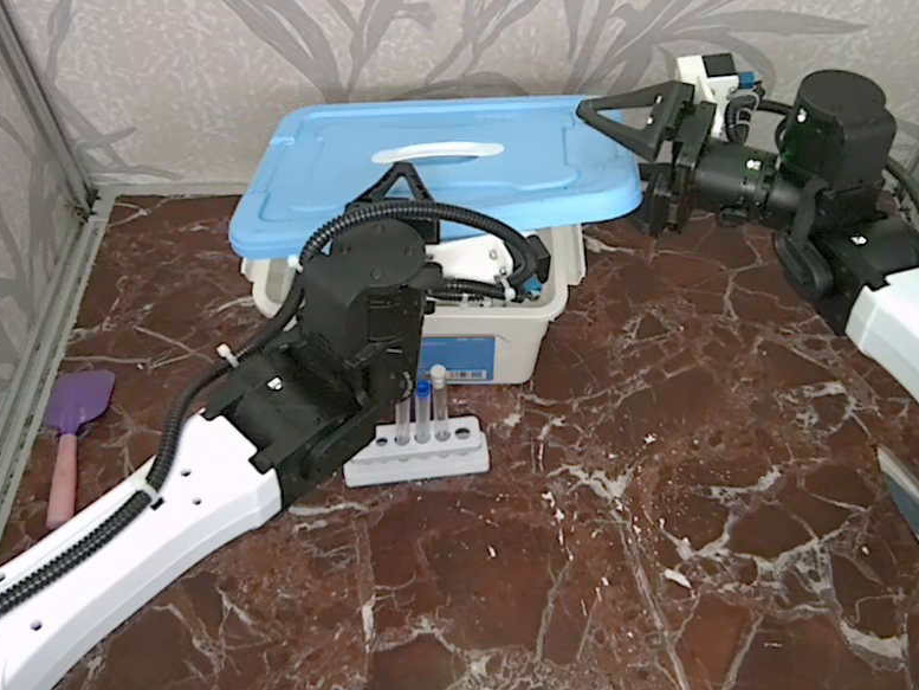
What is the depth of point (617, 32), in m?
1.099
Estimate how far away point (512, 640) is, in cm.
85.3
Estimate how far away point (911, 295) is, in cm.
56.5
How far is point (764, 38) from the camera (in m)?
1.113
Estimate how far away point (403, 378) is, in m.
0.561
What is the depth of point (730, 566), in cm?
90.5
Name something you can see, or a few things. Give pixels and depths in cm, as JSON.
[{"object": "test tube cork stopper", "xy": [438, 371], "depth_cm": 86.2}]
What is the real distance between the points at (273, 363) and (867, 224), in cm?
42.3
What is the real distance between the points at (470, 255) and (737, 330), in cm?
59.6
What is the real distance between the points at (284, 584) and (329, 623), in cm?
6.4
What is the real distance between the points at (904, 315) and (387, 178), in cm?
37.8
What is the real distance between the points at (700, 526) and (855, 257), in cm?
44.6
